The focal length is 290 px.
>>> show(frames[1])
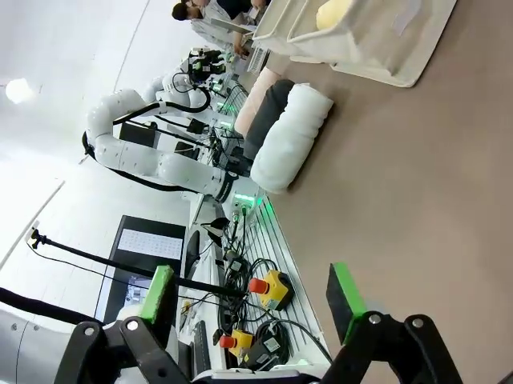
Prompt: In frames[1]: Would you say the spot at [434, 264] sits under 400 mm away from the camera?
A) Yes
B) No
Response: A)

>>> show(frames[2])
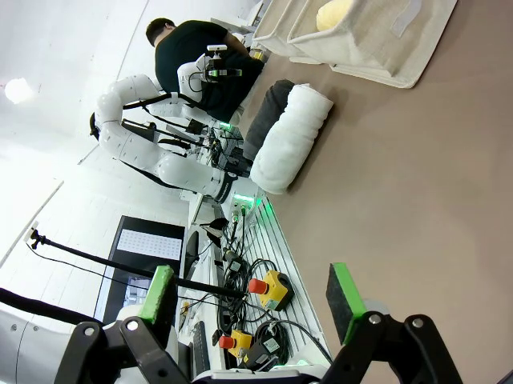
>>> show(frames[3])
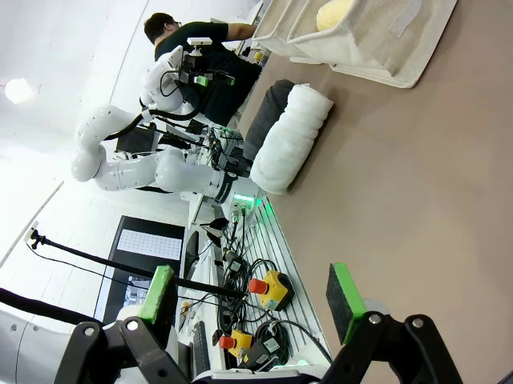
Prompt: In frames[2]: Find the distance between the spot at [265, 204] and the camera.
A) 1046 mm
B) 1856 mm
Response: A)

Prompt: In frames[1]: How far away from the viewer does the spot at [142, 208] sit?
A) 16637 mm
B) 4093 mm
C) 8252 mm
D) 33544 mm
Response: B)

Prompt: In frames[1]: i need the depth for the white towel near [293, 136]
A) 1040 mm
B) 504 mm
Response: B)

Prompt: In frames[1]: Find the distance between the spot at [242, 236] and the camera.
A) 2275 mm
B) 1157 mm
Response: B)

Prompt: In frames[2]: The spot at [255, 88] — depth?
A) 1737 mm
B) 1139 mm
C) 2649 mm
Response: B)

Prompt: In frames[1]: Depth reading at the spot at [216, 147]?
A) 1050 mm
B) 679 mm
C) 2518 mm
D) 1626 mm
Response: C)

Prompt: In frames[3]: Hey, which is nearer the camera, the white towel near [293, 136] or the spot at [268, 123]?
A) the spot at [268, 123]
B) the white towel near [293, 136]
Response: B)

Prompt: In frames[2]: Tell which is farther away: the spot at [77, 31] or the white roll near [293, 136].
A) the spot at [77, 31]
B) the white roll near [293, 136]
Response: A)

